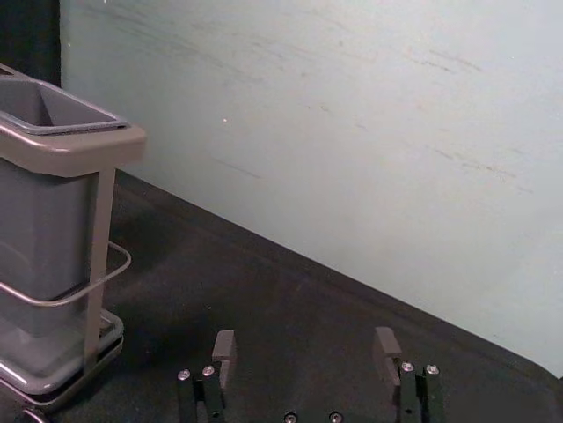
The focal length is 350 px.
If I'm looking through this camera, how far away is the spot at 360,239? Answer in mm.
~721 millimeters

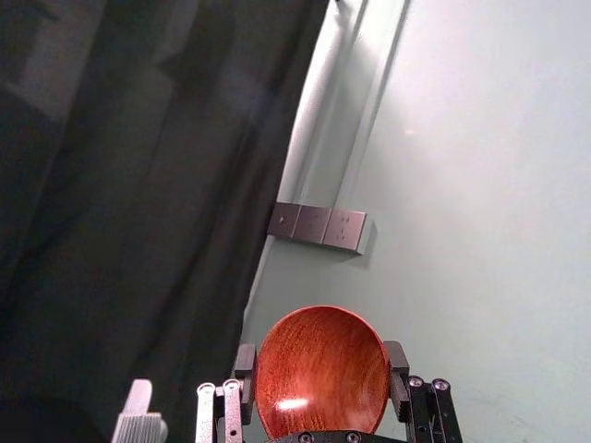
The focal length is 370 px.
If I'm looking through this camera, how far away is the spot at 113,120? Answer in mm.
~728 millimeters

